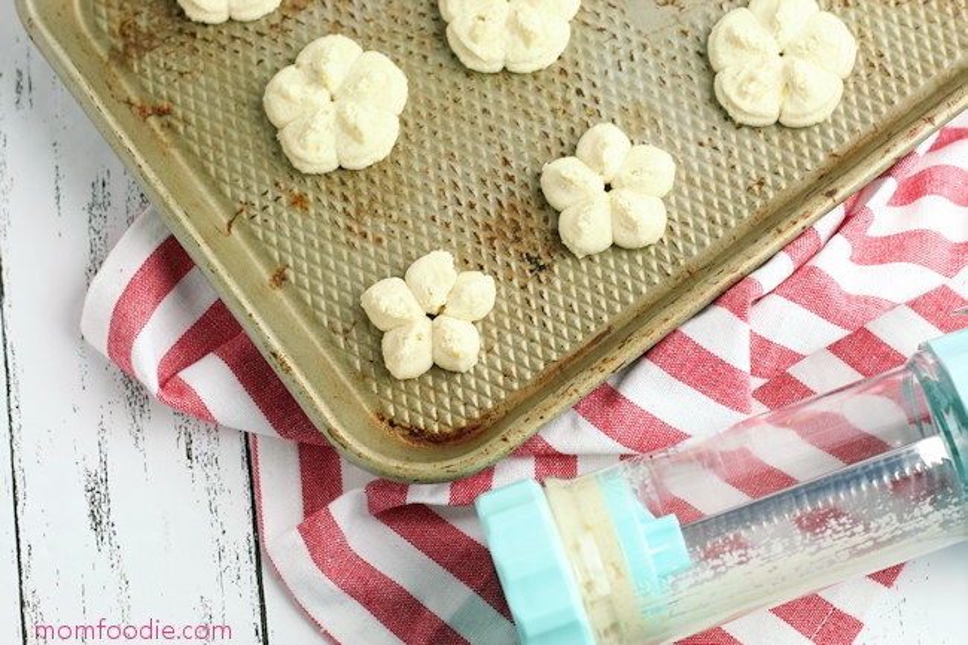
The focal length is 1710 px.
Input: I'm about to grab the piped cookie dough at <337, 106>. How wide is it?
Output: 4.0 centimeters
